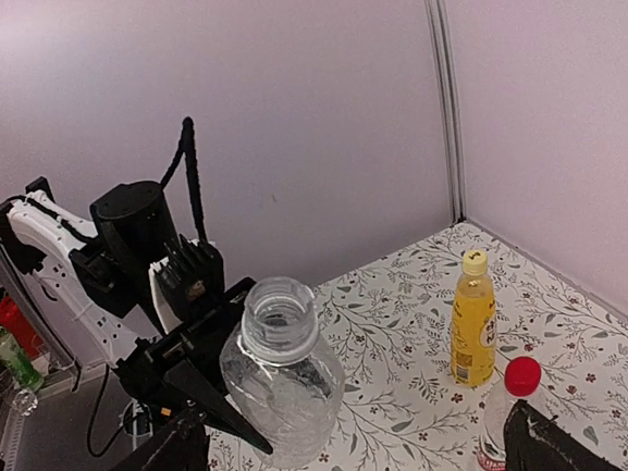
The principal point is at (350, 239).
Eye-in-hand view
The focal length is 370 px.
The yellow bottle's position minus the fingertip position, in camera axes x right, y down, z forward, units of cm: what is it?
(15.8, 7.6, 35.8)

